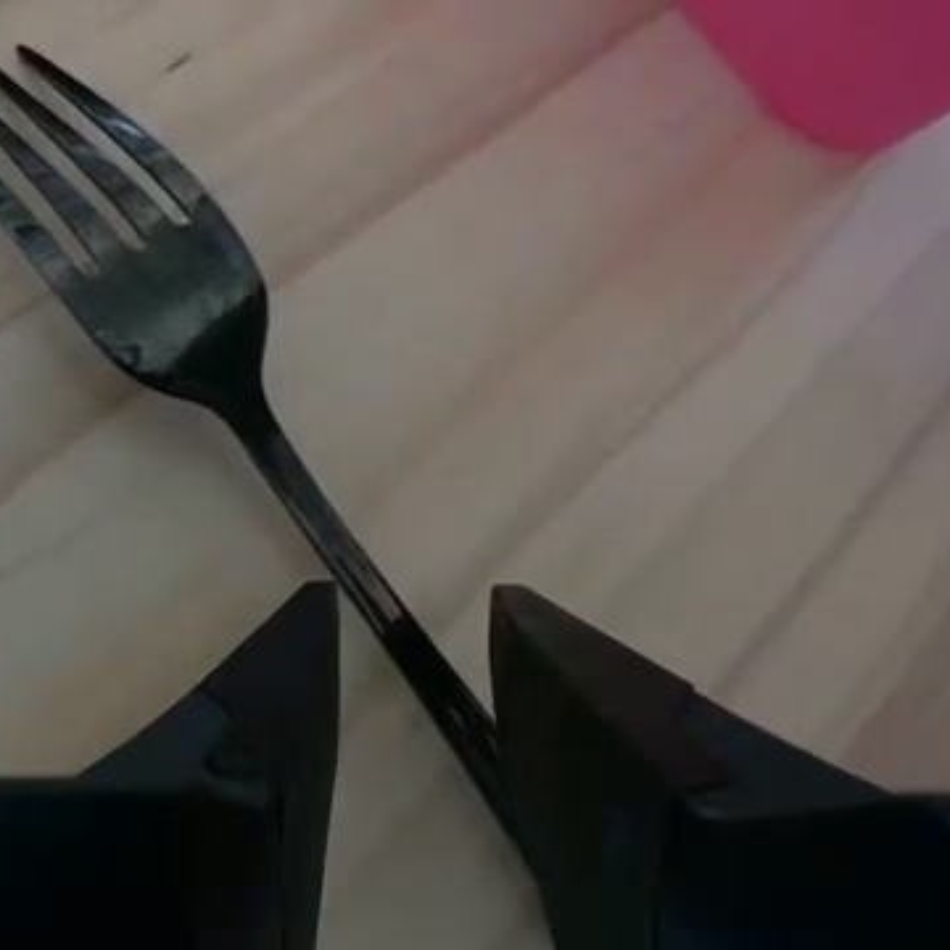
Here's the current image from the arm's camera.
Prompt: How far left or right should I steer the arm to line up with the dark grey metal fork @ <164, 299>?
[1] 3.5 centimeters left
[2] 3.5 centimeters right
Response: [1] 3.5 centimeters left

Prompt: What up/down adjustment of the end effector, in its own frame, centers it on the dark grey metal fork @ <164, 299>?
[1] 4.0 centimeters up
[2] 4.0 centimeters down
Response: [1] 4.0 centimeters up

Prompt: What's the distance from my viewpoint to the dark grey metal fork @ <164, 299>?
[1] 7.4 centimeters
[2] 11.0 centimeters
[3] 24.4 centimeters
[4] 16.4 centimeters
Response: [2] 11.0 centimeters

